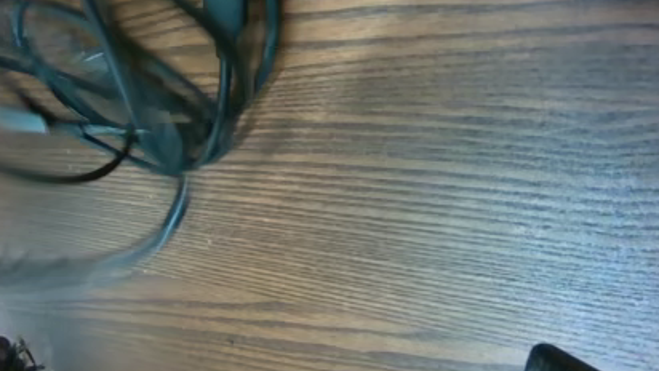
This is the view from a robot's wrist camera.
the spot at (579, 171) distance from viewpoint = 15.5 centimeters
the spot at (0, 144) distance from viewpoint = 30.5 centimeters
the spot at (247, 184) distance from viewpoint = 22.0 centimeters
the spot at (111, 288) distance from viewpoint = 32.5 centimeters
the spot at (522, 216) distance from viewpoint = 17.0 centimeters
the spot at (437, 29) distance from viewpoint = 15.3 centimeters
